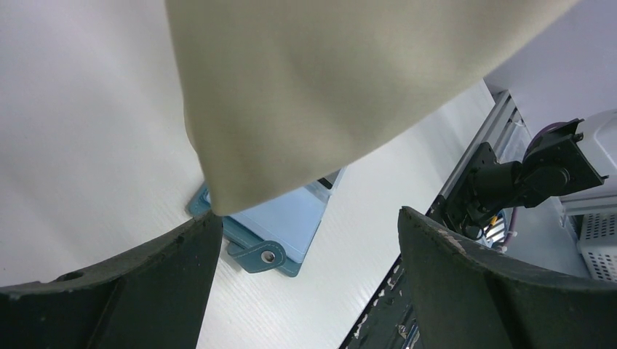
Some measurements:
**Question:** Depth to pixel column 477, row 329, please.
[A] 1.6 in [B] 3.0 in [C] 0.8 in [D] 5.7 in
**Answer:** [B]

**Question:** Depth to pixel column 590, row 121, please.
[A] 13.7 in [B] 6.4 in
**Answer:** [A]

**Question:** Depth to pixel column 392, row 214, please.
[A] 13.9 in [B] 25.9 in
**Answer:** [A]

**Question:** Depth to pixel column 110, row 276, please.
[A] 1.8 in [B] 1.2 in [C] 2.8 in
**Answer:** [C]

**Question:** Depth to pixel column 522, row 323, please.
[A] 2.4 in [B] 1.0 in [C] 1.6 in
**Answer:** [A]

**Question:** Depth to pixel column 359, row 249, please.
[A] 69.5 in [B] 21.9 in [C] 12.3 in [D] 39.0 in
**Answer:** [C]

